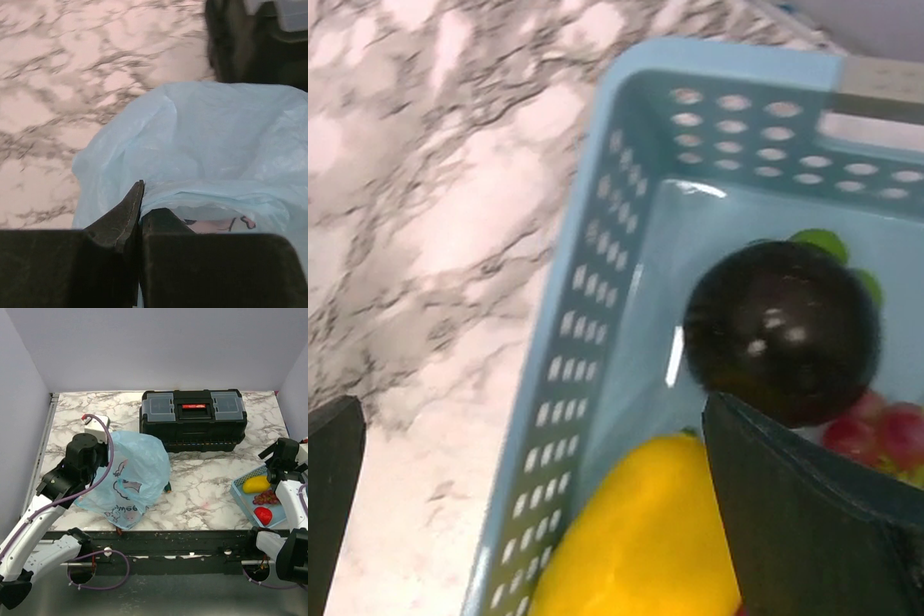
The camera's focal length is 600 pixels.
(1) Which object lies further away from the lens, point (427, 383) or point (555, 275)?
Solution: Point (427, 383) is more distant.
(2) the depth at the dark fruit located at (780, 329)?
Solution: 7.1 inches or so.
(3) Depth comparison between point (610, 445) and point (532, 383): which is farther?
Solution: Point (610, 445).
